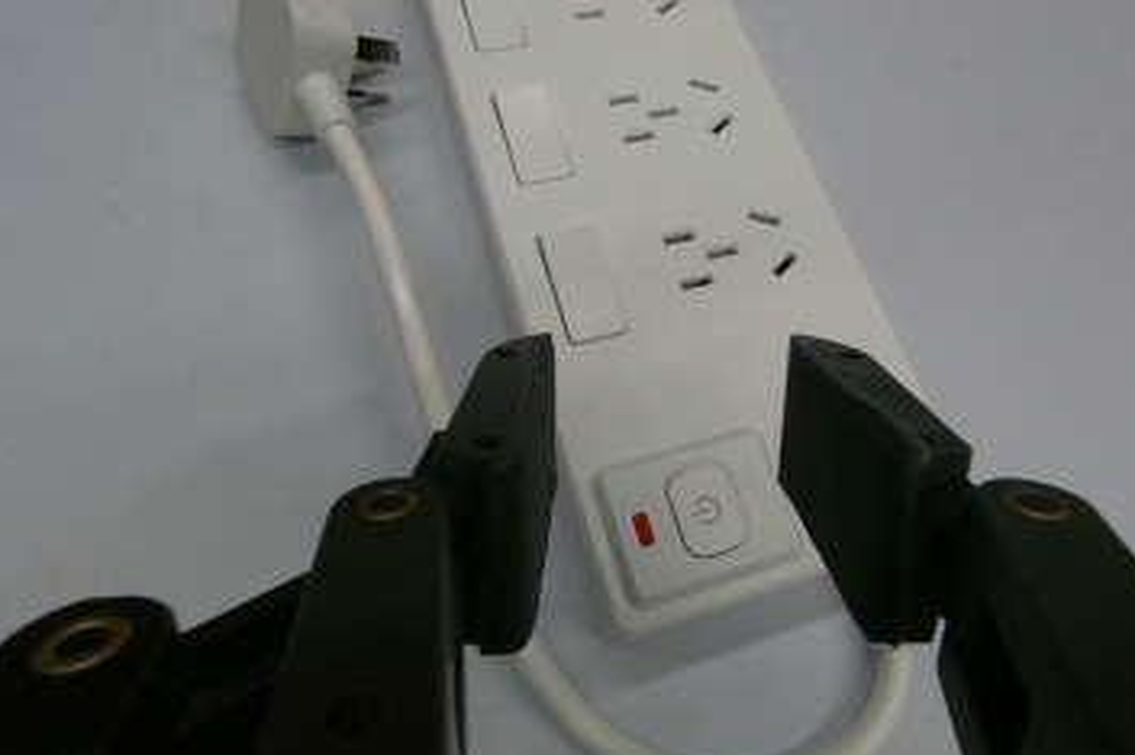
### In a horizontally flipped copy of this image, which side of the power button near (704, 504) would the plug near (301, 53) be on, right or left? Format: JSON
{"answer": "right"}

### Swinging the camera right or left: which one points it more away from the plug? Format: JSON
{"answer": "right"}

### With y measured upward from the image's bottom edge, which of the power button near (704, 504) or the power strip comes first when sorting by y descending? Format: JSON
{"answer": "the power strip"}

